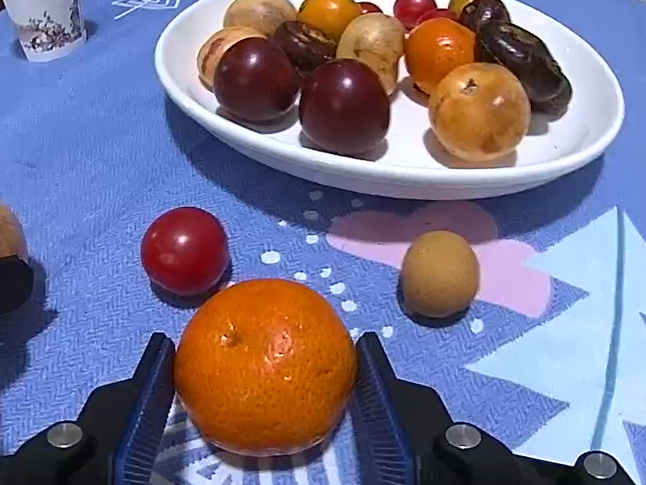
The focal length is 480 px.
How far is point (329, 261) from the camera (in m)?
0.18
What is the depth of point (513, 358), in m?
0.14
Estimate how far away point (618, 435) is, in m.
0.11
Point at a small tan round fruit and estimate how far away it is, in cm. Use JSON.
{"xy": [438, 267], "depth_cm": 14.3}
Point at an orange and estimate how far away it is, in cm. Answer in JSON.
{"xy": [265, 365], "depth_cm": 10.3}
